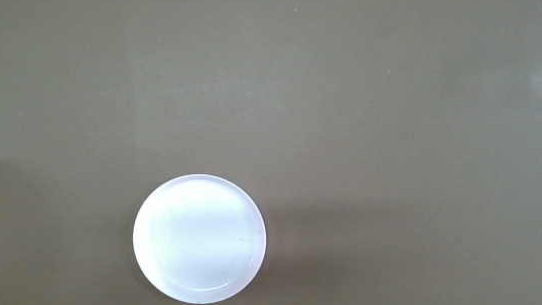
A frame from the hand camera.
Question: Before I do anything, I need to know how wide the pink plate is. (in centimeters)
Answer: 18.6 centimetres.

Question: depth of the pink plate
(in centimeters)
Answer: 55.7 centimetres.

